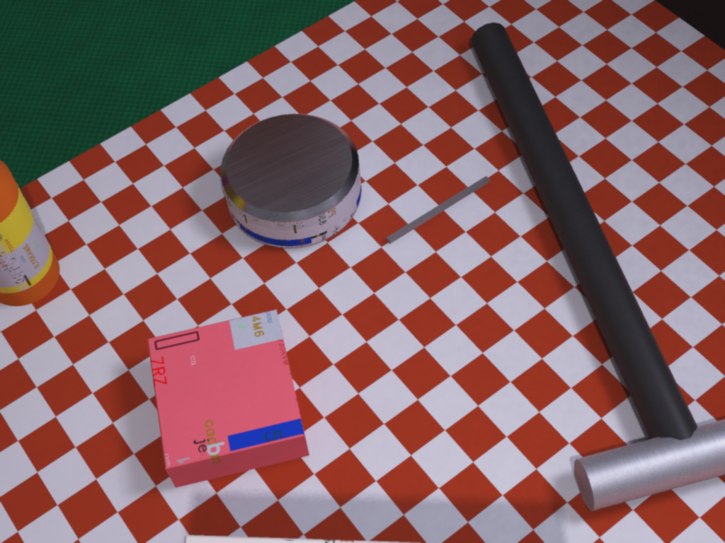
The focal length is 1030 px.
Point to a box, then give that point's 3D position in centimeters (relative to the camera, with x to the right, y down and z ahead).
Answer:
(225, 399), at (-7.3, 6.8, 54.7)

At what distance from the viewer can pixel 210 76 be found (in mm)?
1961

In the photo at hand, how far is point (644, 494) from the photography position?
0.519m

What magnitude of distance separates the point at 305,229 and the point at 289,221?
1.3 cm

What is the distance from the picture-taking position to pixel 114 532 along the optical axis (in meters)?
0.538

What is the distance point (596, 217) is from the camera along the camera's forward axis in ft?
1.998

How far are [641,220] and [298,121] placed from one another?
220 millimetres

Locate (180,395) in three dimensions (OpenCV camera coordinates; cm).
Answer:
(-9.7, 6.6, 54.9)

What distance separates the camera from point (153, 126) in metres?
0.693

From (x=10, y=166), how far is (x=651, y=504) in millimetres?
1577

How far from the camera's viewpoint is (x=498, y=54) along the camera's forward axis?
678 millimetres

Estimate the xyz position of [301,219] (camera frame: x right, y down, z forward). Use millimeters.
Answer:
(-36, -31, 605)

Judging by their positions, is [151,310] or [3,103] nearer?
[151,310]

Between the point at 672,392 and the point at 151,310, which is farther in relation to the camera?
the point at 151,310

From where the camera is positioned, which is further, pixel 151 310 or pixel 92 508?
pixel 151 310

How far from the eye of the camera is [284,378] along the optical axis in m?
0.552

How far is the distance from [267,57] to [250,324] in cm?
23.6

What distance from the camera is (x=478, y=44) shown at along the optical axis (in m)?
0.693
